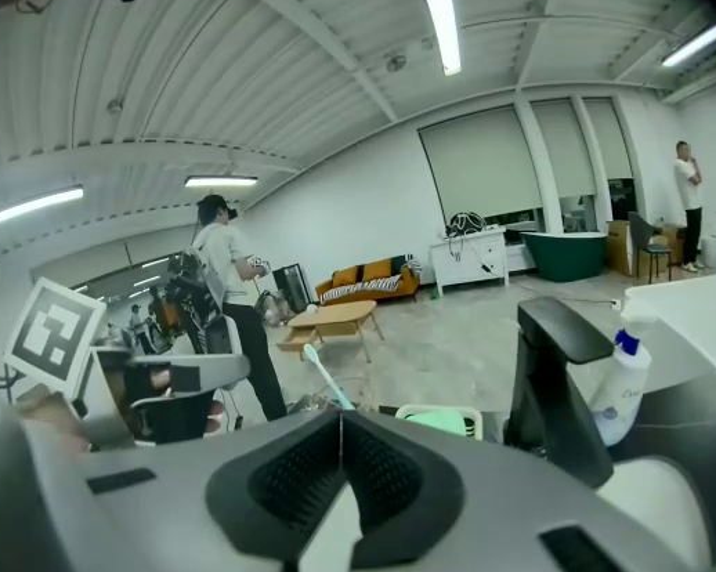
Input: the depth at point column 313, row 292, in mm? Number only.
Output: 4571
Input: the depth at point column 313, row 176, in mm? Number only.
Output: 3854
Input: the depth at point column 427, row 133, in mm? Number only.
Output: 2991
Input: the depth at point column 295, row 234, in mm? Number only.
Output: 4357
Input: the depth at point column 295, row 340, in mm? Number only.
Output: 1909
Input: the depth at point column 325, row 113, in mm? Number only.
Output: 2469
